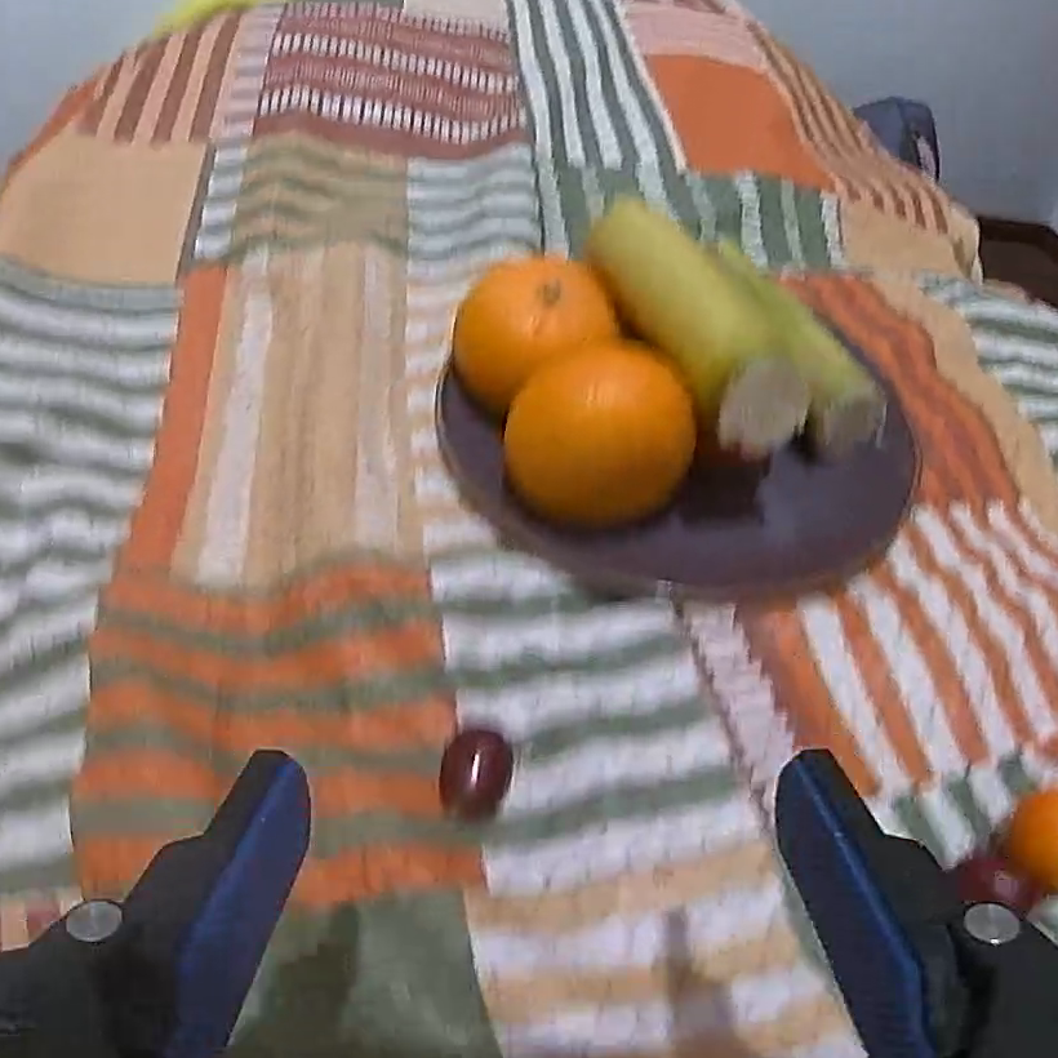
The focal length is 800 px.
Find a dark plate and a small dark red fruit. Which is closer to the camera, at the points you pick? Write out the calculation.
Dark plate: at (843, 512), depth ≈ 28.2 cm
Small dark red fruit: at (475, 773), depth ≈ 20.0 cm
Depths: 20.0 < 28.2
Closer: small dark red fruit
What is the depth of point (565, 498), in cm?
25.4
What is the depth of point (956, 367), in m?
0.362
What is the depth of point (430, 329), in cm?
34.2
